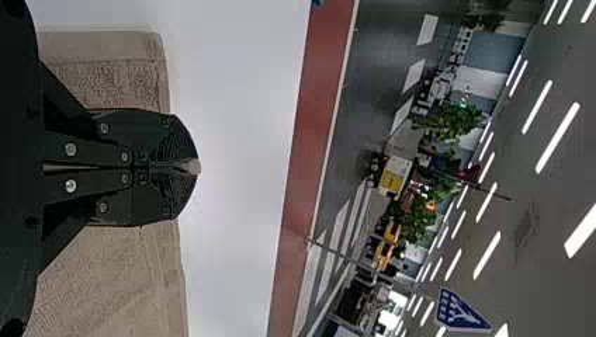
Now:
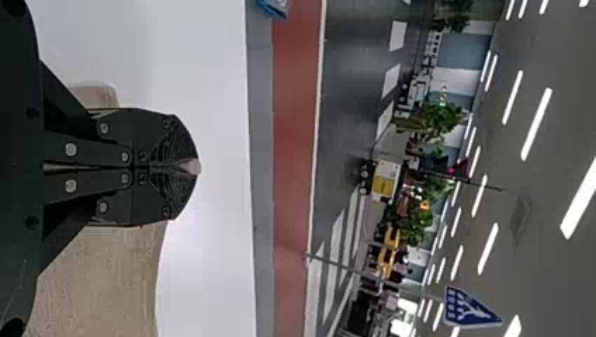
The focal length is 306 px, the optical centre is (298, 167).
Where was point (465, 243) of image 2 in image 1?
[465, 247]
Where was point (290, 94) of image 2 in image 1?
[313, 82]
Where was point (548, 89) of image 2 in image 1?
[576, 104]
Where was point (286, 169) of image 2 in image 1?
[299, 155]
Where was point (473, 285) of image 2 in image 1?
[466, 288]
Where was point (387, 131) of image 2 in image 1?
[402, 126]
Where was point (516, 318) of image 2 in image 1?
[505, 326]
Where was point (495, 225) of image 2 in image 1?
[498, 233]
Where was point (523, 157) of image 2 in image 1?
[538, 170]
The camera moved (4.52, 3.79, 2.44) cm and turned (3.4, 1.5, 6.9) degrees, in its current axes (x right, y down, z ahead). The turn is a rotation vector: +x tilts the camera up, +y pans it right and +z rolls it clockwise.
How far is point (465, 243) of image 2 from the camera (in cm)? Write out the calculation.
In image 1: (465, 247)
Lens distortion: small
With the camera's turn undone = (465, 247) rotated by (-3.4, -1.5, -6.9) degrees = (467, 245)
Disparity in x = 467 - 465 = 2 px, too small to triangulate
Depth by eye ≈ 870.2 cm
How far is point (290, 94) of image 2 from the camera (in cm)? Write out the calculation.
In image 1: (313, 82)
Lens distortion: small
With the camera's turn undone = (313, 82) rotated by (-3.4, -1.5, -6.9) degrees = (296, 101)
Disparity in y = 101 - 94 = 7 px, too small to triangulate
Depth by eye ≈ 241.7 cm
